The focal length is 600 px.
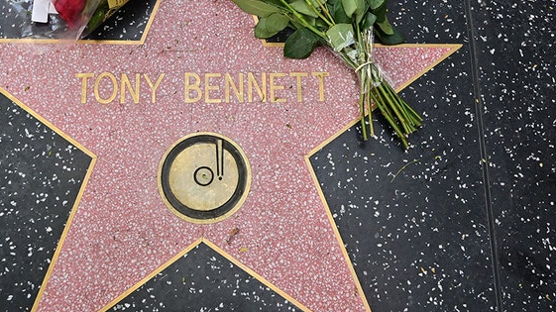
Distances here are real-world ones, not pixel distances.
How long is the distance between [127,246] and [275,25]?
1.76ft

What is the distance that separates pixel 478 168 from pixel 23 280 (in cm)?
96

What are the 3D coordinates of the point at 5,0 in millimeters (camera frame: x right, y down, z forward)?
(-587, -335, 1239)

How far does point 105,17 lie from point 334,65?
495 millimetres

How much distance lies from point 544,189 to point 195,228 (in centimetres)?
74

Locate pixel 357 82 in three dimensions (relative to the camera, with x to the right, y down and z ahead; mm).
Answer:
(167, -157, 1300)

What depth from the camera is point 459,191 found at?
1.31 m

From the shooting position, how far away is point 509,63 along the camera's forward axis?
1.39m

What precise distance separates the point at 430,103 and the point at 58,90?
0.79 m

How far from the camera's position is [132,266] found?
1176 mm

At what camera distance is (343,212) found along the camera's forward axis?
49.8 inches

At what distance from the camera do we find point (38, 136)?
3.94 feet

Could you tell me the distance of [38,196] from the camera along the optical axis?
1.19 metres

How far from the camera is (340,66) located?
4.28 ft

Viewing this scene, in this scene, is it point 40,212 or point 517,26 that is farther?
point 517,26

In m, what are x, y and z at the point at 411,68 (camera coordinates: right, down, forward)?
(0.28, -0.19, 1.32)

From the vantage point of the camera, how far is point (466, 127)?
4.40 feet

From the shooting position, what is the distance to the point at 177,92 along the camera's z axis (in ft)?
4.09

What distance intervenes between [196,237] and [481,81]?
2.32ft
